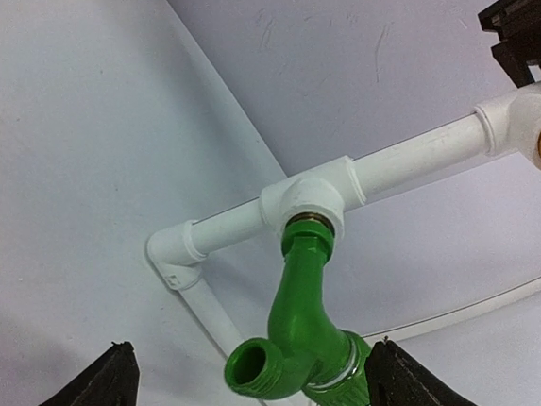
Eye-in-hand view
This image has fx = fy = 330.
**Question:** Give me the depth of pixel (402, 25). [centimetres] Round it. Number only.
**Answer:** 48

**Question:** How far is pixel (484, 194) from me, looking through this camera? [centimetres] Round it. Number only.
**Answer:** 66

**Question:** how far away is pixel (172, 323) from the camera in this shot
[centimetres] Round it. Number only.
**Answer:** 26

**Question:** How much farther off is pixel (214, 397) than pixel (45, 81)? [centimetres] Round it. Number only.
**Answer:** 7

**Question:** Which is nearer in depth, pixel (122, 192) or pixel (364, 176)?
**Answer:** pixel (364, 176)

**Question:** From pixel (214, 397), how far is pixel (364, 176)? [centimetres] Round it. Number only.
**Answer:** 24

